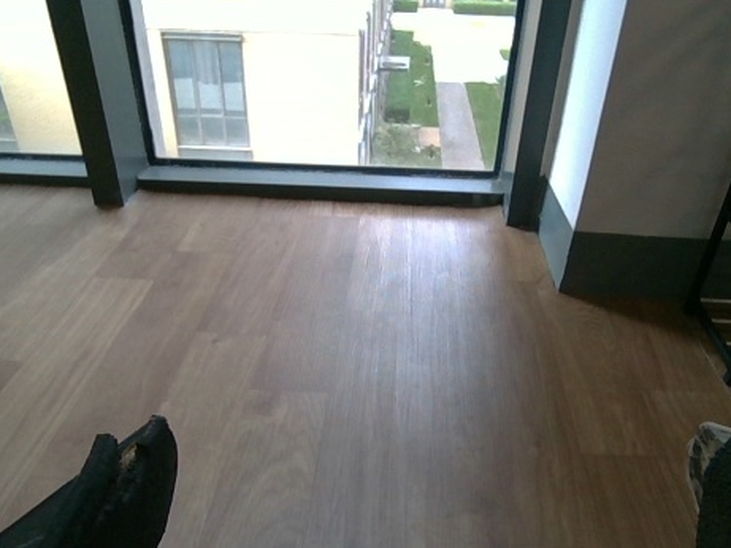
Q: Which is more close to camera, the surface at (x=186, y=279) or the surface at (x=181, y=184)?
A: That's the surface at (x=186, y=279).
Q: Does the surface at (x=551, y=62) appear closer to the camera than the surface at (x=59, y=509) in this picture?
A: no
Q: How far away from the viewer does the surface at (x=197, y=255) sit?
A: Somewhere near 115.9 cm.
